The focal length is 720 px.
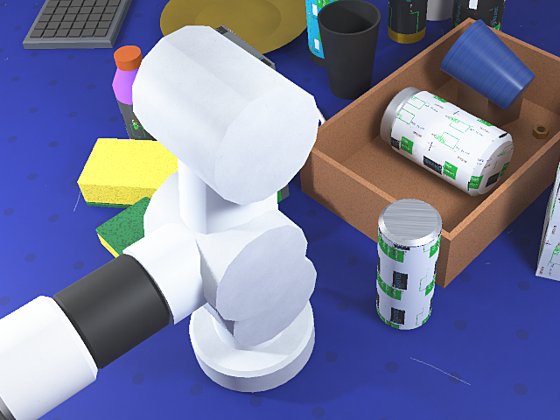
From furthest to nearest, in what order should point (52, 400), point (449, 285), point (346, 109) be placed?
point (346, 109) > point (449, 285) > point (52, 400)

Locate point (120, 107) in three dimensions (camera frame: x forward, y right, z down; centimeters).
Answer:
(84.1, -18.5, -11.9)

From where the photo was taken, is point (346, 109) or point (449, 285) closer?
point (449, 285)

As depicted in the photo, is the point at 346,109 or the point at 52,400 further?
the point at 346,109

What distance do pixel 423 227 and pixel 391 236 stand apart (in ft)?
0.09

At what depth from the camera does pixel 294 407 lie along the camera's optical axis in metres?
0.64

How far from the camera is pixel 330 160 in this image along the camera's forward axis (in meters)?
0.74

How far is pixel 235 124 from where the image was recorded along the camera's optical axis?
43.4 cm

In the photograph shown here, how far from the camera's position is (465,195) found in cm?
78.7

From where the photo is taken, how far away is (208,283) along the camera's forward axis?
515mm

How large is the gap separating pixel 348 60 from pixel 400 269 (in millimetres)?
340

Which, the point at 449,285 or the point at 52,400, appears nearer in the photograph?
the point at 52,400

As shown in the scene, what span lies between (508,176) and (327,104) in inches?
9.66

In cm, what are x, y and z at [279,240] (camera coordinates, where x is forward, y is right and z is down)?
(52.6, 0.0, 2.2)

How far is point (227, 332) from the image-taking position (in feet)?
2.07

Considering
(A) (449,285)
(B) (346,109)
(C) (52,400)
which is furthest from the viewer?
(B) (346,109)

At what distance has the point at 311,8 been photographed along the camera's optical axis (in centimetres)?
90.8

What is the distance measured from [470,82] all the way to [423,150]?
3.92 inches

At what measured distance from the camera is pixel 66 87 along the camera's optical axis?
98.2 centimetres

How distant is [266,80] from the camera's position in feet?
1.46

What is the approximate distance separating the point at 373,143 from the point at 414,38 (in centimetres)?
21.3

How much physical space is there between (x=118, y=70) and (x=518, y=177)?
0.45 m

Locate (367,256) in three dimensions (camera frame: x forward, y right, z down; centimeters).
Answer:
(74.6, 9.1, 4.9)
